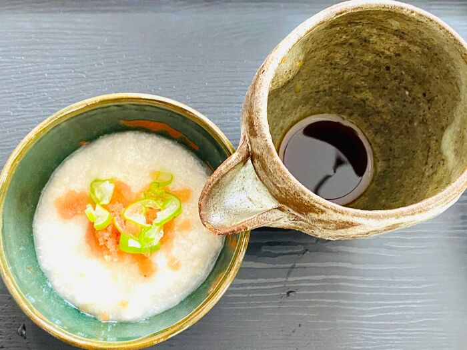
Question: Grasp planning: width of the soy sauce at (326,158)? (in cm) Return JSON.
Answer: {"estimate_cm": 4.0}

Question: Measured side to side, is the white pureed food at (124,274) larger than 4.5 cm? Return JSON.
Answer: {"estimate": true}

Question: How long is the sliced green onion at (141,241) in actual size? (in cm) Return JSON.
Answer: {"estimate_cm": 1.9}

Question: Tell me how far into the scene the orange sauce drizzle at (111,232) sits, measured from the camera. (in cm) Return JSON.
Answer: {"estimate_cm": 34.7}

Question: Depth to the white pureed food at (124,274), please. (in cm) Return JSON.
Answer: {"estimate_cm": 34.5}

